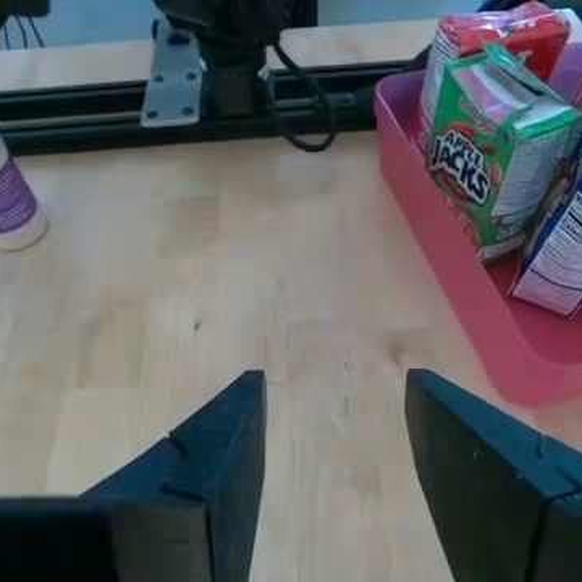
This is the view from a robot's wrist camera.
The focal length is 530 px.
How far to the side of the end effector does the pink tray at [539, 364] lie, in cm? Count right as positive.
11
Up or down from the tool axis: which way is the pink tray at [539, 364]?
down
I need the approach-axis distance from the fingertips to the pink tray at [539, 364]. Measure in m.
0.13
